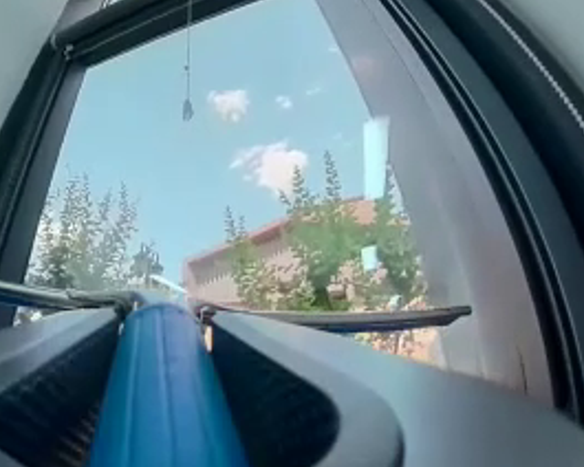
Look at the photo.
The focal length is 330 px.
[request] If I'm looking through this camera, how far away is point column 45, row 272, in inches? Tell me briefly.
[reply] Depth: 18.0 inches.
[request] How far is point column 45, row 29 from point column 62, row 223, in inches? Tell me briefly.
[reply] 19.9 inches
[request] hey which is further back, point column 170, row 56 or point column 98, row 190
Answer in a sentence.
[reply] Point column 170, row 56, it's more distant.
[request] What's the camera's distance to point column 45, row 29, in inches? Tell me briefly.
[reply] Looks like 21.0 inches.
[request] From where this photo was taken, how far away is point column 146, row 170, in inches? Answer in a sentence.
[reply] Its depth is about 20.0 inches.
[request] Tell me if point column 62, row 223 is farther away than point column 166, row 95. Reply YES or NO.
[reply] NO
